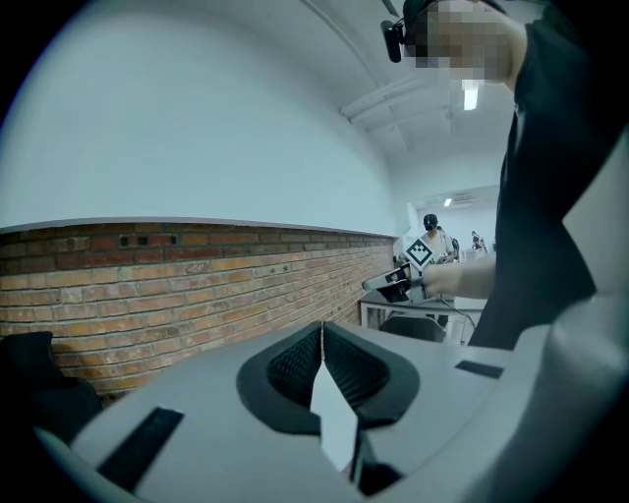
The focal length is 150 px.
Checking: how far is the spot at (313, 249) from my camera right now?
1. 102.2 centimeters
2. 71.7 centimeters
1
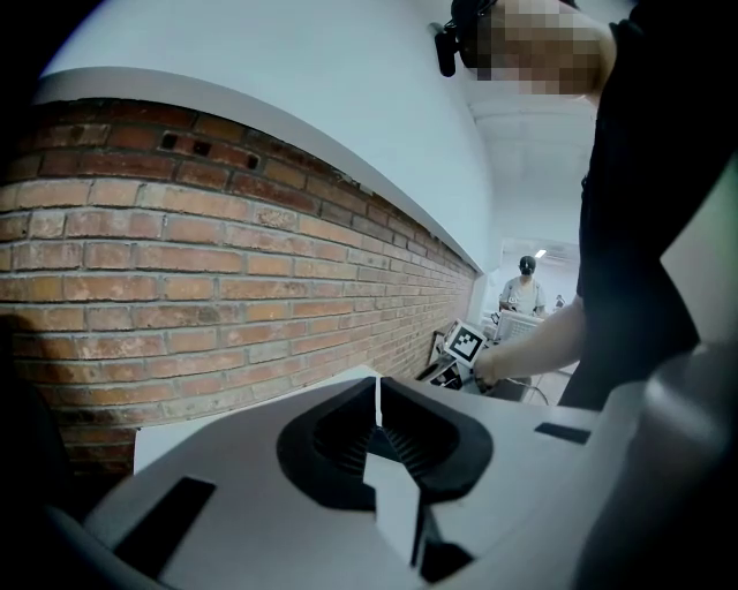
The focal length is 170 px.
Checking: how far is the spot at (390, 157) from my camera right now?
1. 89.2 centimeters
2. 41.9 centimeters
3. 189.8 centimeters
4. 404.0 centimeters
2
